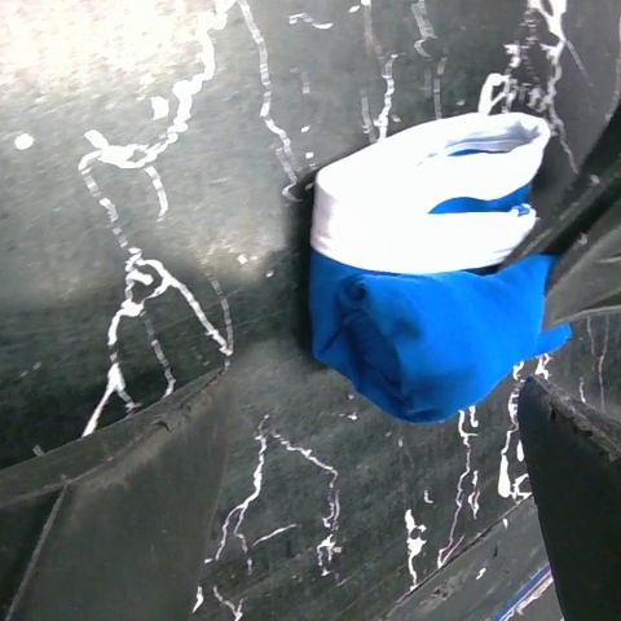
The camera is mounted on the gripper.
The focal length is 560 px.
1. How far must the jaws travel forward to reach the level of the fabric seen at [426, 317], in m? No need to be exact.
0.02 metres more.
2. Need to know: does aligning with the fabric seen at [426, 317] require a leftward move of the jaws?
no
